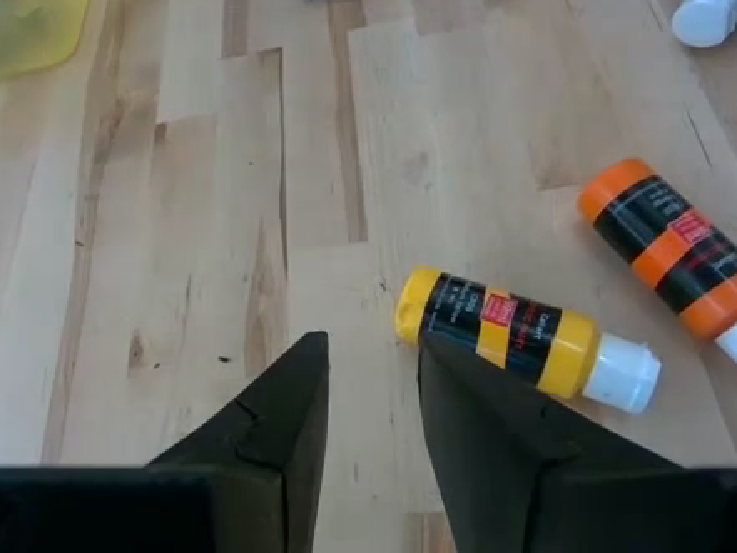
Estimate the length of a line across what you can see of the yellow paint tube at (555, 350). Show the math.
Physical size ≈ 9.8 cm
Edges: (399, 299), (653, 383)
Apparent size = √((653 - 399)² + (383 - 299)²) = 268 px
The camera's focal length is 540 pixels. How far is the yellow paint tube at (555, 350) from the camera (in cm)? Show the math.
Depth = focal length × physical size / apparent size = 540 × 9.8 / 268 = 19.7 cm
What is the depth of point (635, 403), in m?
0.198
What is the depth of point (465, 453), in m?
0.080
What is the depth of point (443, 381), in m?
0.089
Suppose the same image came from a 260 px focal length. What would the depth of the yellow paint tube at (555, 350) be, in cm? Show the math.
Depth = focal length × physical size / apparent size = 260 × 9.8 / 268 = 9.5 cm
